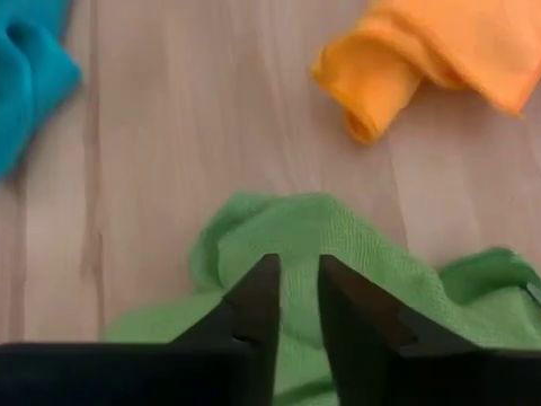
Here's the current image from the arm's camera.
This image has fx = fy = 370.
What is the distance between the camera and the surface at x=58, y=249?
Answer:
221 mm or so.
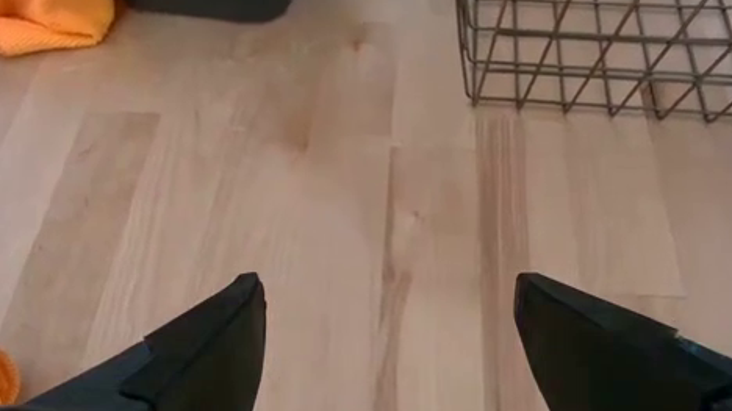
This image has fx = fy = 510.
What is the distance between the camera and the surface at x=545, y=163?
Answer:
275 mm or so.
